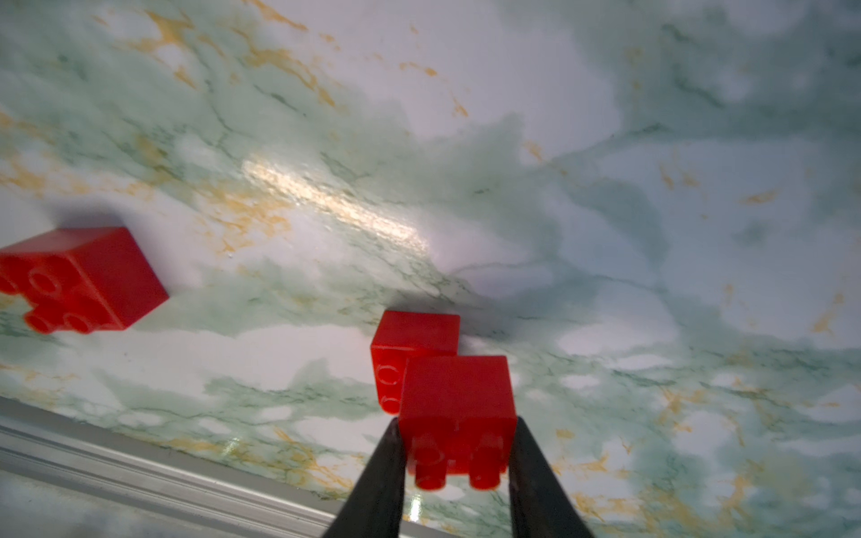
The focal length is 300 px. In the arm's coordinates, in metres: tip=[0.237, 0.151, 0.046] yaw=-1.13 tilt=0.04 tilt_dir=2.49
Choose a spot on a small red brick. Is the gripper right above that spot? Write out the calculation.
Small red brick: pixel (458, 405)
Where the gripper would land: (449, 435)
Offset right in the picture ≈ 0.003 m
Offset up in the picture ≈ 0.018 m
Picture right, in the arm's axes = (cos(yaw), sin(yaw)) = (cos(-1.13), sin(-1.13)) = (0.427, -0.904)
Picture up, in the arm's axes = (-sin(yaw), cos(yaw)) = (0.904, 0.427)
Move = offset right · picture right + offset up · picture up = 0.003 · (0.427, -0.904) + 0.018 · (0.904, 0.427) = (0.018, 0.005) m
Goal = tip + move = (0.237, 0.151) + (0.018, 0.005) = (0.255, 0.156) m
Length of the move = √(0.018² + 0.005²) = 0.019 m
Lined up (within 0.02 m)? 0.019 < 0.02, so yes
